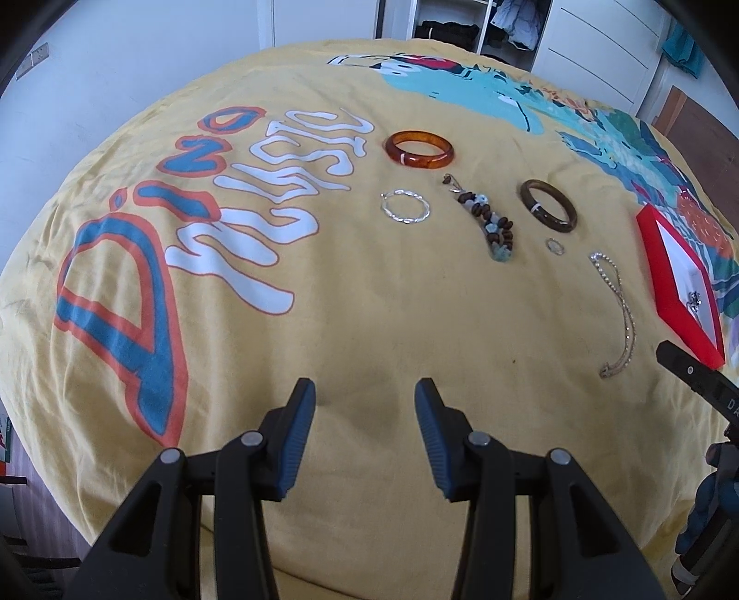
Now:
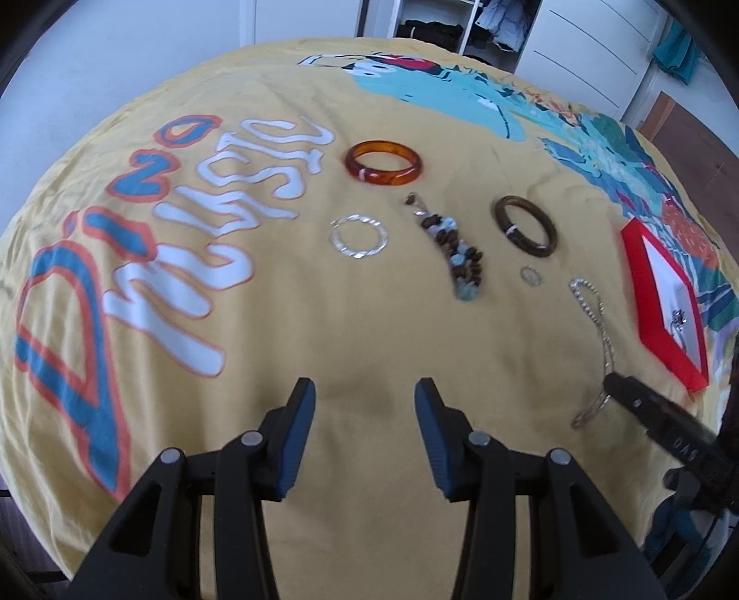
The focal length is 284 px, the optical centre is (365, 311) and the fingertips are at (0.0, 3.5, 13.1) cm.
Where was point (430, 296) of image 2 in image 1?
[470, 255]
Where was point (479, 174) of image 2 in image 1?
[504, 161]
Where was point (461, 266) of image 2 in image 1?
[495, 233]
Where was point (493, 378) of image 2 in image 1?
[529, 324]
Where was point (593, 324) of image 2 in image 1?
[613, 292]
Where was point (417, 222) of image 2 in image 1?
[454, 198]
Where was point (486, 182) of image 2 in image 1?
[510, 168]
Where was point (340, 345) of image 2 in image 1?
[399, 291]
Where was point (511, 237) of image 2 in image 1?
[536, 213]
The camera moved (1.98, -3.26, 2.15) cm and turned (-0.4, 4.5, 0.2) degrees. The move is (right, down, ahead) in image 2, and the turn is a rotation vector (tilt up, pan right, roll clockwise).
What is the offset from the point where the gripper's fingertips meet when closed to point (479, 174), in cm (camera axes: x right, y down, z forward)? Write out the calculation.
Same point in image 1: (504, 161)
Lens distortion: too large to triangulate
Estimated depth ≈ 26.2 cm
Right of the camera ≈ 12.2 cm
Down from the camera ≈ -14.7 cm
From the fingertips = (right, down, depth) - fingertips = (12.2, -14.7, 26.2) - (0.0, 3.5, 13.1) = (12.2, -18.2, 13.1) cm
Between the fingers? no
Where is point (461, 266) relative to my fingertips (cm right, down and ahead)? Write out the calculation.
Same point in image 1: (495, 233)
Lens distortion: too large to triangulate
Estimated depth ≈ 19.1 cm
Right of the camera ≈ 6.8 cm
Down from the camera ≈ -3.1 cm
From the fingertips = (right, down, depth) - fingertips = (6.8, -3.1, 19.1) - (0.0, 3.5, 13.1) = (6.8, -6.6, 6.0) cm
Between the fingers? no
